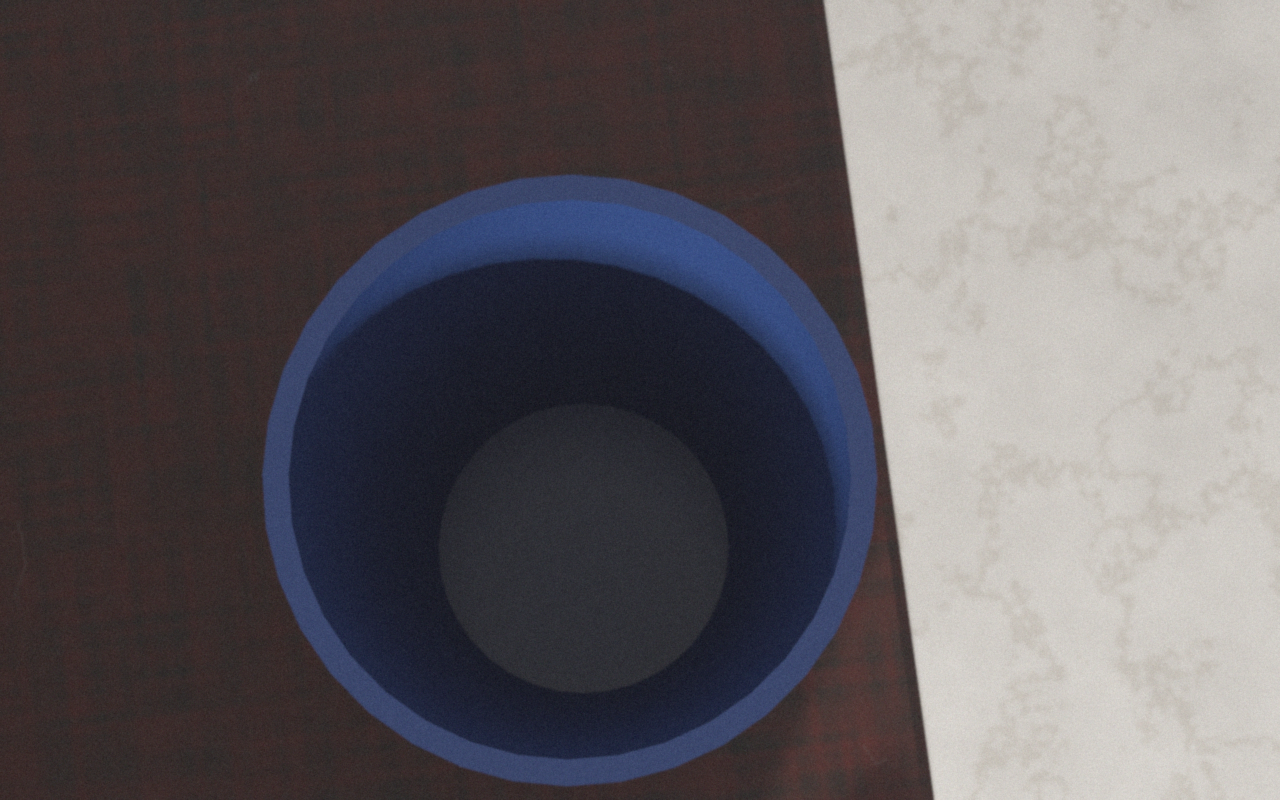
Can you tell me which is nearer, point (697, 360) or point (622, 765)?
point (622, 765)

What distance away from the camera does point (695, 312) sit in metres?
0.367

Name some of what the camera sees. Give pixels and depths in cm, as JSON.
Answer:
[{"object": "cup", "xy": [569, 480], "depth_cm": 43.3}]

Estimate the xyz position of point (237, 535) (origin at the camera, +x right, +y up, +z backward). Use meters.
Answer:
(-0.061, -0.021, -0.436)

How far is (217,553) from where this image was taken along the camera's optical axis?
1.430 feet

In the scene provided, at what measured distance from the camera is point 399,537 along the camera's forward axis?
0.399 metres

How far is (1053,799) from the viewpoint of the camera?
1350 mm

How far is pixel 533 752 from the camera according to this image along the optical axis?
331 mm

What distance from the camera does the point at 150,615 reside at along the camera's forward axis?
0.434 m

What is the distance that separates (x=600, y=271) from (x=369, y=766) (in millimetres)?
105

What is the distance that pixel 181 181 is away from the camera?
1.455 ft

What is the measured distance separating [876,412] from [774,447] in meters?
0.064

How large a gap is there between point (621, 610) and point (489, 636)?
0.80 inches

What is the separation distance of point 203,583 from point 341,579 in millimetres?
90

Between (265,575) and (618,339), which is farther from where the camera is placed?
(265,575)

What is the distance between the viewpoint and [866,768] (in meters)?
0.432

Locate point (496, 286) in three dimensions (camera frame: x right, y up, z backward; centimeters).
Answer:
(-1.8, 1.4, -36.5)

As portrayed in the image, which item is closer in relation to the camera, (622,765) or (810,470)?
(622,765)
